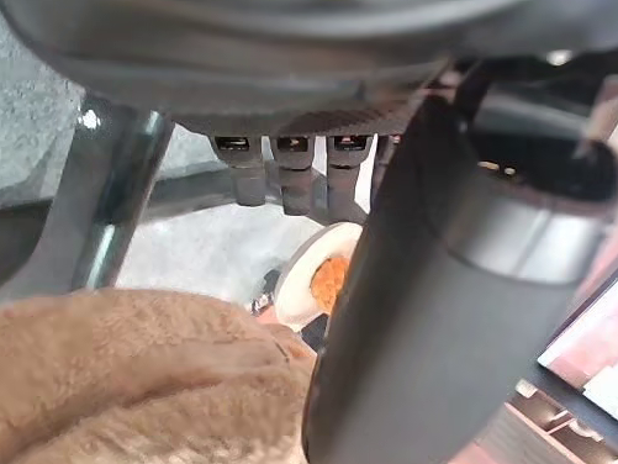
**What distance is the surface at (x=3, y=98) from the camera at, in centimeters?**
51.0

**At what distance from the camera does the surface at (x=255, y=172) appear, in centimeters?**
16.1

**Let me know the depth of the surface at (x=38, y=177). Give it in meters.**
0.597

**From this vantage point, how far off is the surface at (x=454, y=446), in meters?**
0.079

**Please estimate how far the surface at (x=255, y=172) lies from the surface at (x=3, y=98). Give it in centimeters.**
55.0

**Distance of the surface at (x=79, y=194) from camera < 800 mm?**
Yes

